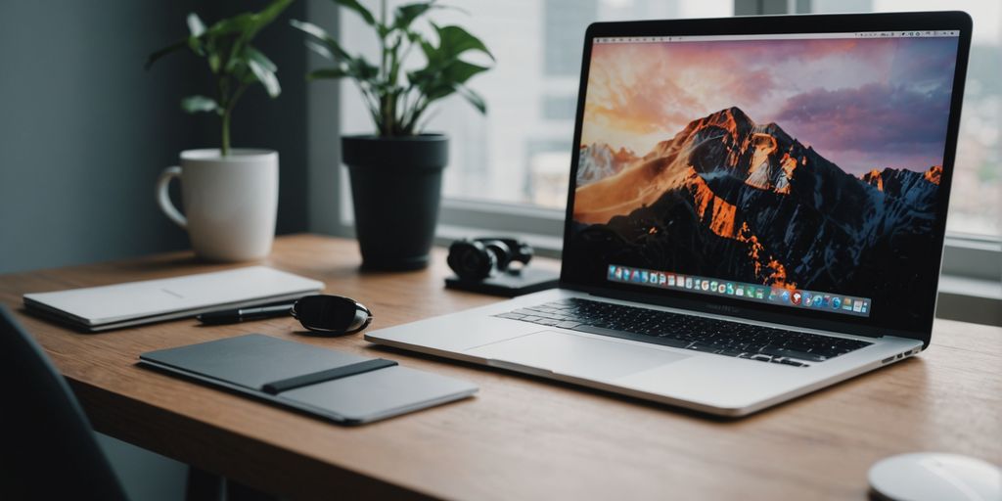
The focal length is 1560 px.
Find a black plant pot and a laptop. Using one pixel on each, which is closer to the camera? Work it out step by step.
Black plant pot: at (395, 197), depth ≈ 135.3 cm
Laptop: at (742, 212), depth ≈ 110.0 cm
Comparison: 110.0 < 135.3
Closer to the camera: laptop
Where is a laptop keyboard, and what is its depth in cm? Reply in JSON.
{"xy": [687, 331], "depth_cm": 104.7}
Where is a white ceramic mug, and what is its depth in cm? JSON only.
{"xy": [225, 202], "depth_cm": 138.1}
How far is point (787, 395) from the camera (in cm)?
91.2
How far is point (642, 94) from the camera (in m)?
1.169
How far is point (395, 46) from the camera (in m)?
1.384
